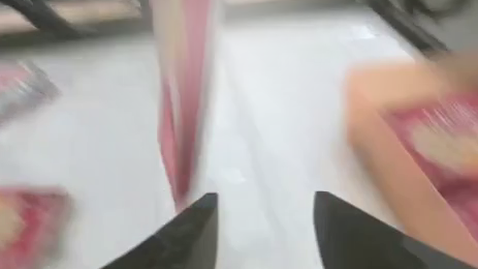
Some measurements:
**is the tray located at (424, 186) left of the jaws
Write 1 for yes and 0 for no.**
0

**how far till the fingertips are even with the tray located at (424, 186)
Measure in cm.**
about 10.8 cm

